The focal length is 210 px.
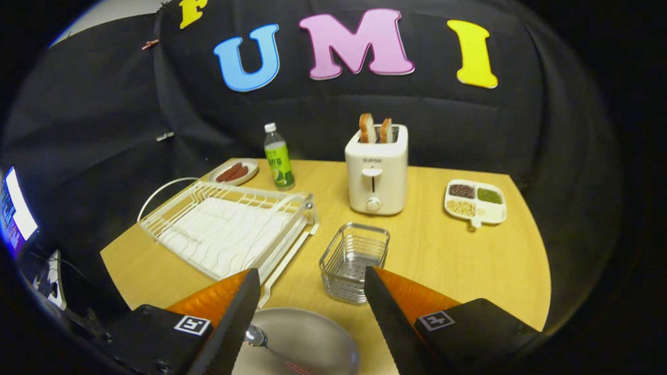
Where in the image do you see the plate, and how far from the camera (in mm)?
(308, 337), 225 mm

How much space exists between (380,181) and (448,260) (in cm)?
21.6

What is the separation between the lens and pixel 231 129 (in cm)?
87.2

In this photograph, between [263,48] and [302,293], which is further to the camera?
[263,48]

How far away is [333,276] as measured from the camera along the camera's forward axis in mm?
246

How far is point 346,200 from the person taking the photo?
53.4 cm

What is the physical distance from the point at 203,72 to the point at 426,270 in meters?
1.152

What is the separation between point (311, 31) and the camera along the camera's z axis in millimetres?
531

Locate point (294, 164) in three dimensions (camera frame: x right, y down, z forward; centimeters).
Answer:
(-14.3, -9.9, 78.0)

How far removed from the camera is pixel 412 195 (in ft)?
1.685

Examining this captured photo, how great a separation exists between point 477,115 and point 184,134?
1356 mm

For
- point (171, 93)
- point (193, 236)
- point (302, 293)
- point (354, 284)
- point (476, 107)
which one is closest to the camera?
point (354, 284)

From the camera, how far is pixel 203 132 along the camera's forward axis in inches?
36.81

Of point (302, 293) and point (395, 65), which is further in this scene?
point (395, 65)

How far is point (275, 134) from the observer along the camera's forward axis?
53.6 centimetres

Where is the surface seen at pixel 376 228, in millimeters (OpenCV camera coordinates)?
(63, 67, 297)

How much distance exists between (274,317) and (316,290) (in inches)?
3.40

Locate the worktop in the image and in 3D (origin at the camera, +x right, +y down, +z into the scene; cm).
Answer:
(450,251), at (21.7, 13.3, 33.3)

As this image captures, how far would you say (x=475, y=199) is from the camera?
0.425 meters

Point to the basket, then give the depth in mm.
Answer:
[354, 262], 343 mm
